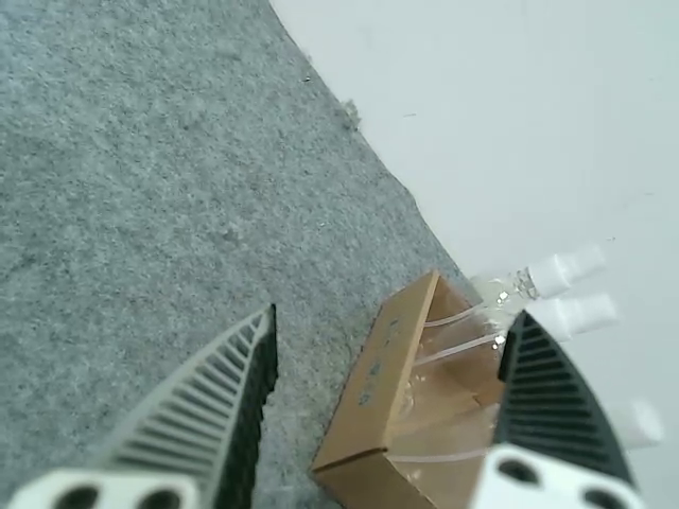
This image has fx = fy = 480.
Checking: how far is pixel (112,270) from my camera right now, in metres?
0.214 m
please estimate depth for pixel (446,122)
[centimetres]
46.7 cm
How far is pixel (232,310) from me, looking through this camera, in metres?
0.242 m
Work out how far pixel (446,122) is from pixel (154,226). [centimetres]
32.2 cm
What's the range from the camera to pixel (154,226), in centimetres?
23.9 cm
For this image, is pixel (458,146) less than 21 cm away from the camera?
no
